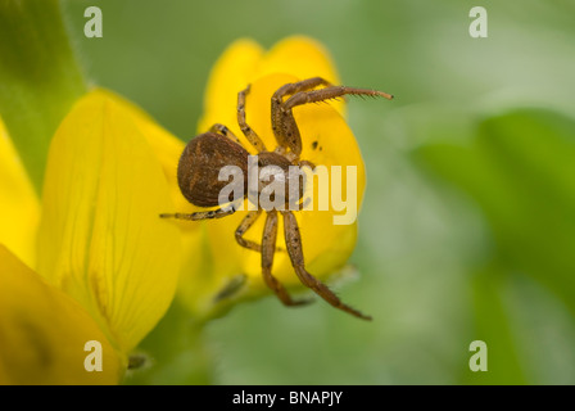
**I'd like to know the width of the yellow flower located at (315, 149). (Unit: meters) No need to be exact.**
Around 0.01 m across.

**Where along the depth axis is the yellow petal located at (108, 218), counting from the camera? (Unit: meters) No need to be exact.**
The camera is 0.07 m from the yellow petal located at (108, 218).

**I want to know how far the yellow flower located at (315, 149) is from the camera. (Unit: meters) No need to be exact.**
Depth: 0.07 m.

